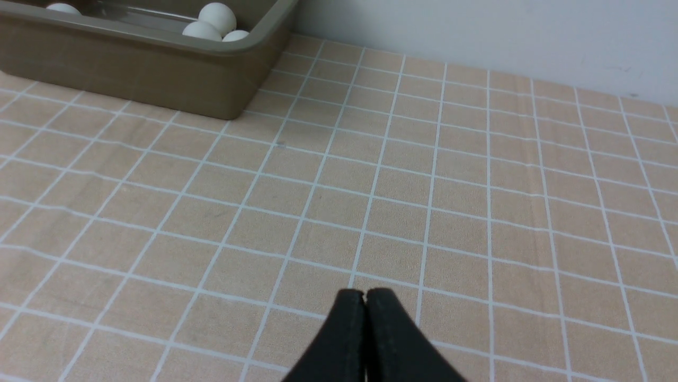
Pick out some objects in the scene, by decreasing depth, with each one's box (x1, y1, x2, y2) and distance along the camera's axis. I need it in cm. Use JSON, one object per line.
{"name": "white ball", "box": [198, 3, 237, 37], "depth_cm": 51.2}
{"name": "white ball", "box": [182, 21, 221, 41], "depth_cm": 47.7}
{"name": "white ball", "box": [222, 30, 249, 42], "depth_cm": 47.5}
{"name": "brown storage bin", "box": [0, 0, 297, 119], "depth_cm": 38.2}

